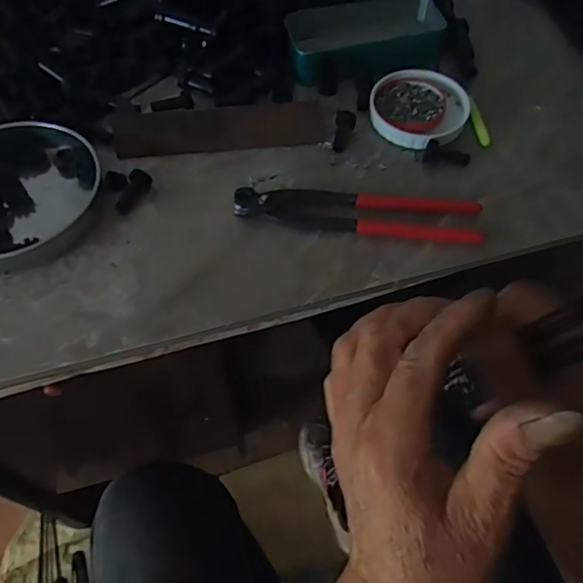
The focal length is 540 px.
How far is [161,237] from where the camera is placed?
0.432 meters

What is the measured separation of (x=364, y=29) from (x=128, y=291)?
379mm

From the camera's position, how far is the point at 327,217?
43.7cm

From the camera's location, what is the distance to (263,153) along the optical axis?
49.0 cm

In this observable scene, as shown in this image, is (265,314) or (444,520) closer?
(444,520)

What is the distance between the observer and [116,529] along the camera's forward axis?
491 millimetres

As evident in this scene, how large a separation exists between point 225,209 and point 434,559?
32.0 centimetres

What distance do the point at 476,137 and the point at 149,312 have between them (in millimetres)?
334

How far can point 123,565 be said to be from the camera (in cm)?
46.9

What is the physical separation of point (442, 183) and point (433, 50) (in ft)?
0.479

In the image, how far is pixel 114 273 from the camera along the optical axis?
41.8 centimetres

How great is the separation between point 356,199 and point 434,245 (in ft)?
0.239

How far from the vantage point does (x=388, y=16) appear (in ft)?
1.867

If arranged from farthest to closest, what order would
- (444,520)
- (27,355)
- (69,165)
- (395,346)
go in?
(69,165), (27,355), (395,346), (444,520)

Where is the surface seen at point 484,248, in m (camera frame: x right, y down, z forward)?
(0.150, -0.034, 0.419)

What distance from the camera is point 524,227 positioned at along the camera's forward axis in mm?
431

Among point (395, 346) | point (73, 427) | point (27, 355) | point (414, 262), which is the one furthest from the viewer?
point (73, 427)

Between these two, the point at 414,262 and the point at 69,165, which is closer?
the point at 414,262

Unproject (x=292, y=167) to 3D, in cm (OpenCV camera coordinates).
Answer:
(0.1, -11.0, 47.8)

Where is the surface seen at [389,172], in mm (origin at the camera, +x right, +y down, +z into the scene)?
(87, -105, 476)

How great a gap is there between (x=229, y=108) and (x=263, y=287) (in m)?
0.184

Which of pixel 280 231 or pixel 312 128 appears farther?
pixel 312 128

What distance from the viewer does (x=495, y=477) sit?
0.623 feet
